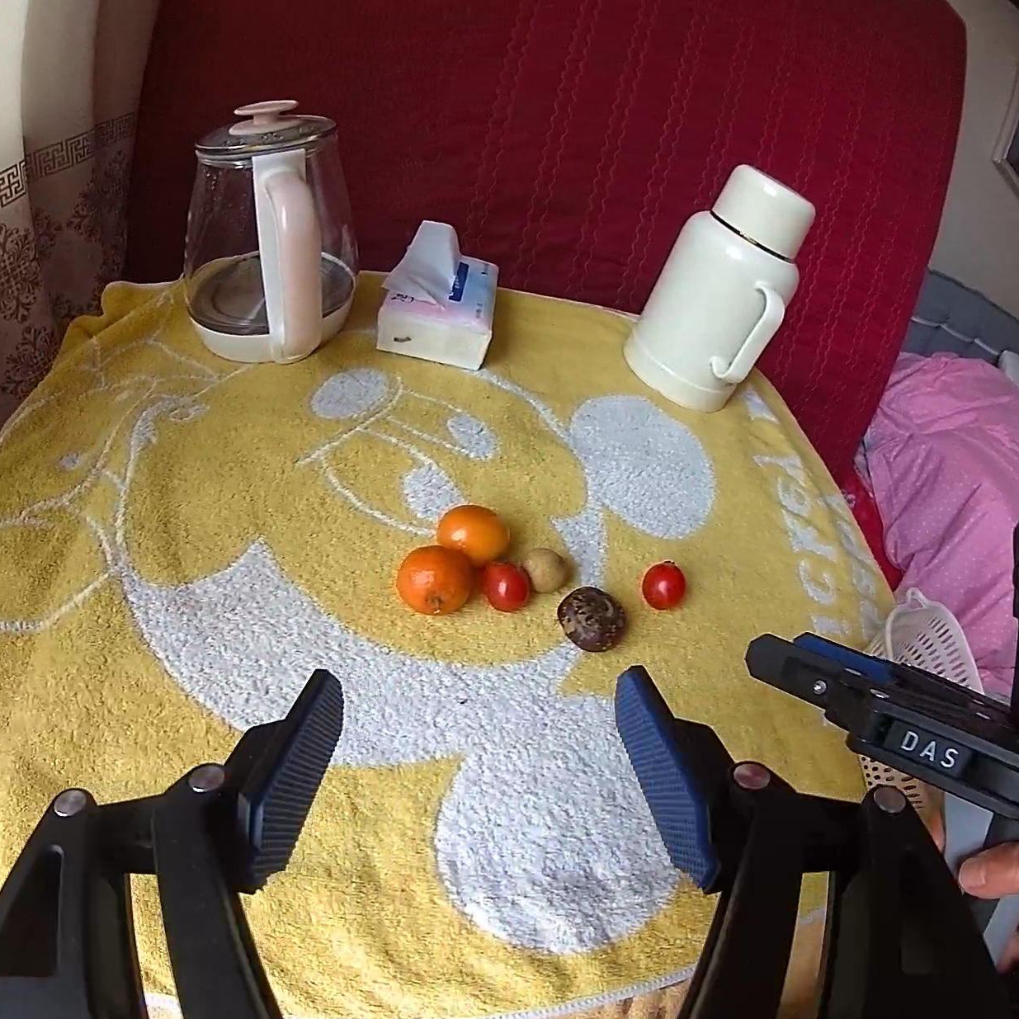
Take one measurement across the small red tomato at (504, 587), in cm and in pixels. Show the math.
Actual span ≈ 2.9 cm
Edges: (481, 587), (532, 587)
Span in the image = 532 - 481 = 51 px
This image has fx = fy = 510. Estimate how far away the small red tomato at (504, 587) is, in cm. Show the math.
Distance = focal length · actual span / span in the image = 510 · 2.9 / 51 = 29.0 cm
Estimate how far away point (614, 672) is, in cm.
28.9
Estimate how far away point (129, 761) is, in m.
0.196
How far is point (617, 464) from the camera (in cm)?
38.1
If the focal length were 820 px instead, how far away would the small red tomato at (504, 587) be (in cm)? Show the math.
Distance = focal length · actual span / span in the image = 820 · 2.9 / 51 = 46.6 cm
